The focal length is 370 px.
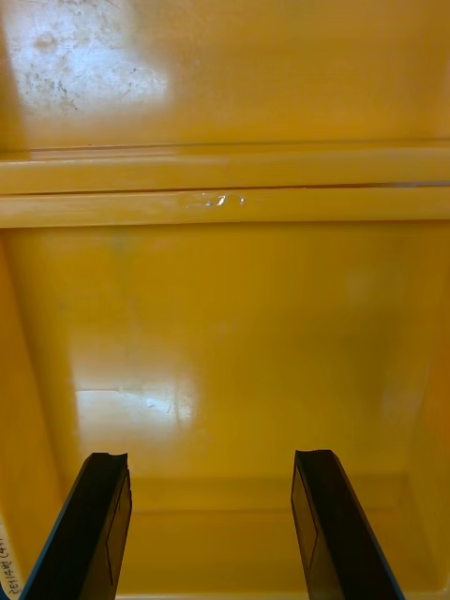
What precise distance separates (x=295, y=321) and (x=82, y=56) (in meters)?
0.210

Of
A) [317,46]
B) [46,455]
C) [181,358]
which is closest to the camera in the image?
[317,46]

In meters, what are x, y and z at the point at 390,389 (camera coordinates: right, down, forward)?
(0.133, 0.075, 0.280)

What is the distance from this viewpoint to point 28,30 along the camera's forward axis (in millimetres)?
202

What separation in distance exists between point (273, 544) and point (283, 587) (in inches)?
1.17

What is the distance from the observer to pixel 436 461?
0.278m

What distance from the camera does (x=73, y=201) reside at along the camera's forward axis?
6.73 inches

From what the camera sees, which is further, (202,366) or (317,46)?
(202,366)

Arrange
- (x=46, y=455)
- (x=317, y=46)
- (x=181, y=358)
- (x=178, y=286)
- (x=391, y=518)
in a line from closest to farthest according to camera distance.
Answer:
(x=317, y=46)
(x=178, y=286)
(x=181, y=358)
(x=46, y=455)
(x=391, y=518)

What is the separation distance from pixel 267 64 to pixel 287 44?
1.4cm

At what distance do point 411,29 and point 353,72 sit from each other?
35mm

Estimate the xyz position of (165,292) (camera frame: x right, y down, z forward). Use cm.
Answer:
(-3.5, 0.1, 25.5)

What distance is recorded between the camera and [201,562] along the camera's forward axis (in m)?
0.301

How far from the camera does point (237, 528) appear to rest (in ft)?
1.048

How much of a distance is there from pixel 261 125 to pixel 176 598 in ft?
1.148

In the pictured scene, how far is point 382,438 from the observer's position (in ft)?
0.975

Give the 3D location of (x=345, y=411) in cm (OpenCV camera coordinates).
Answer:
(10.2, 9.4, 28.8)

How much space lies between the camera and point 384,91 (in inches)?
8.28

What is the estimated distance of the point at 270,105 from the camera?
214mm

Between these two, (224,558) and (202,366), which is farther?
(224,558)

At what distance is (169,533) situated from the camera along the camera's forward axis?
0.318 m

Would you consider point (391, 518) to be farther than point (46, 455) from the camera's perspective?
Yes

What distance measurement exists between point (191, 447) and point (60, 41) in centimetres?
29.4
